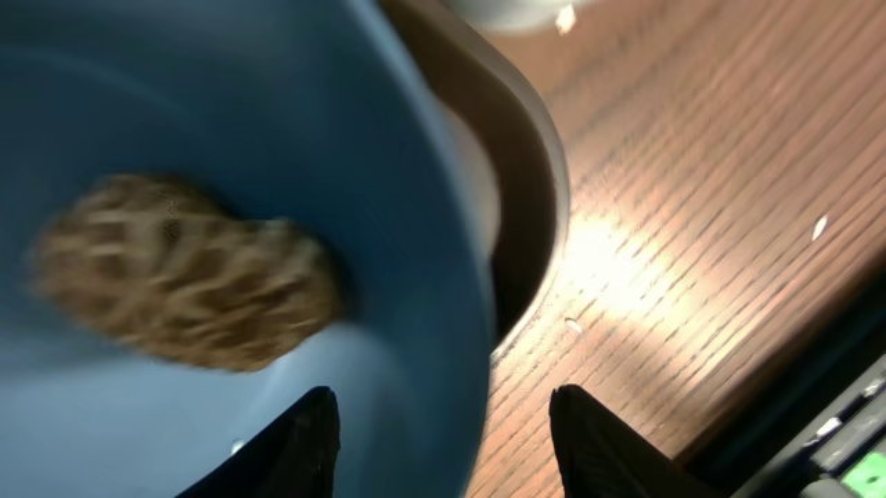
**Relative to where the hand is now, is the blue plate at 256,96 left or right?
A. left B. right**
A

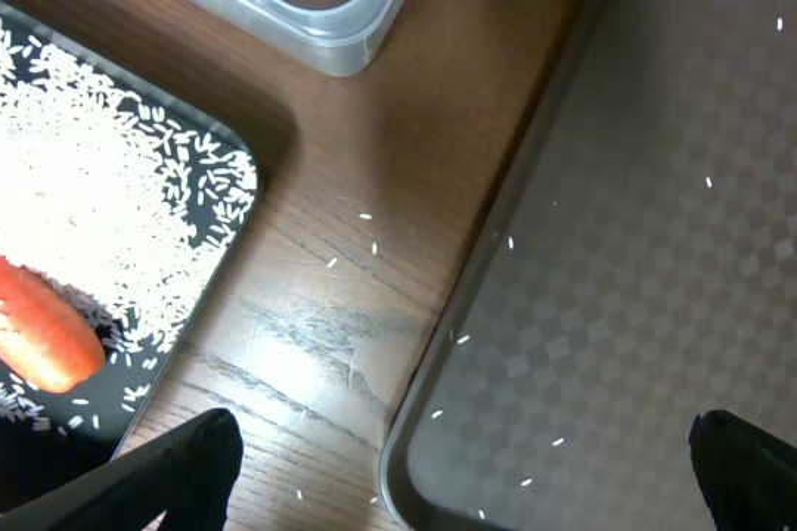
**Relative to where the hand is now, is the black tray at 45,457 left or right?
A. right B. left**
B

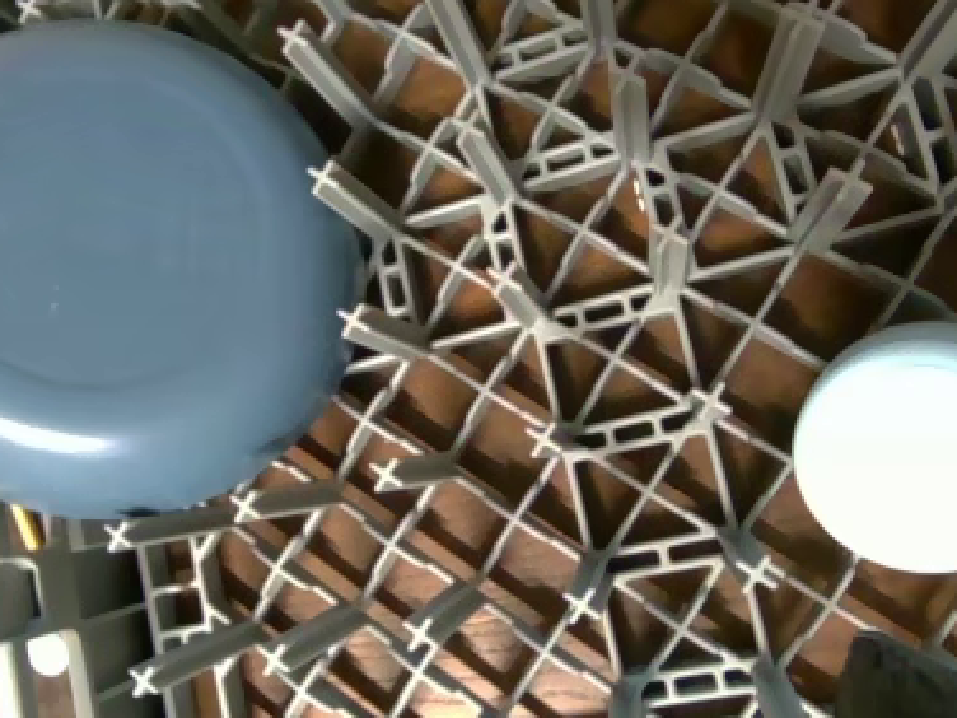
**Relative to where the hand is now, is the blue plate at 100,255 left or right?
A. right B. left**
B

